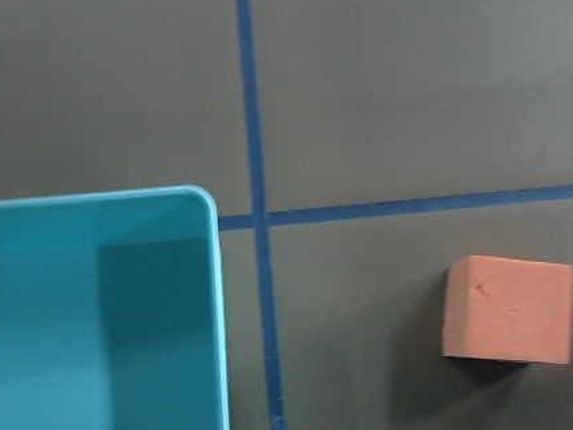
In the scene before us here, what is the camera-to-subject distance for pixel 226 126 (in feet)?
1.502

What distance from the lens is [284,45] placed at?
0.470 m

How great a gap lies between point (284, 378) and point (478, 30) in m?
0.294

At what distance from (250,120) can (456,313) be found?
199mm

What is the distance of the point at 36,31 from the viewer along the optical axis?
0.473 meters

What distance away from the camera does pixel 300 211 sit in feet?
1.459

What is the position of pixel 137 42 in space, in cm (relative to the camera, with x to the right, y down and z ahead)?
(-10.7, -12.5, 47.0)

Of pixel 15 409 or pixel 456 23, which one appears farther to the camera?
pixel 456 23

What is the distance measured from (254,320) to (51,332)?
0.136 meters

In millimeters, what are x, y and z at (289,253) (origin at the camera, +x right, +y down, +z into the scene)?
(2, 27, 439)

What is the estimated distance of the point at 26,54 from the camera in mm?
470

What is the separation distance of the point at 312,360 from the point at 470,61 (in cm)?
25.0

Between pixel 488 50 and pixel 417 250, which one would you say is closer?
pixel 417 250

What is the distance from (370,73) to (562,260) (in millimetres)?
195

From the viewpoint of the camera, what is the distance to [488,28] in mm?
471

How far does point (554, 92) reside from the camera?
46.0cm

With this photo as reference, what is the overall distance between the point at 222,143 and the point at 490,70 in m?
0.206

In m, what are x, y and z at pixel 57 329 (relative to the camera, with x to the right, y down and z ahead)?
(-0.154, 0.078, 0.428)

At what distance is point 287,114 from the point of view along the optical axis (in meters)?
0.459

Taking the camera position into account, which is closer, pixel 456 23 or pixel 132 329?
pixel 132 329

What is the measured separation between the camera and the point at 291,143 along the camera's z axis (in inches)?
17.91
